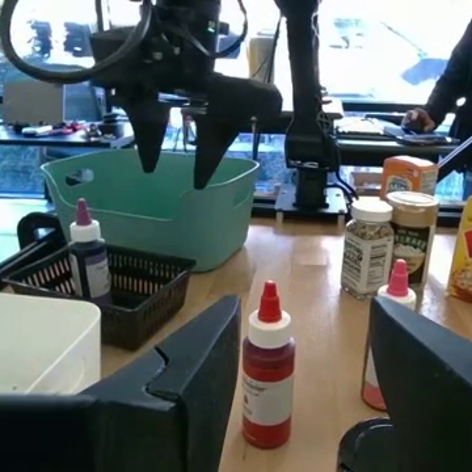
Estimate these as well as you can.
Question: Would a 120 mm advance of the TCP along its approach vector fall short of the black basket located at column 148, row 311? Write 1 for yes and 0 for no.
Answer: 1

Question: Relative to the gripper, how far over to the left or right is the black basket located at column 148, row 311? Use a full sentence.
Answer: For the fingers to line up with the black basket located at column 148, row 311, the hand should shift 116 mm left.

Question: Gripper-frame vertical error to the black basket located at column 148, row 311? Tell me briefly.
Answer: Move the gripper 136 mm down.

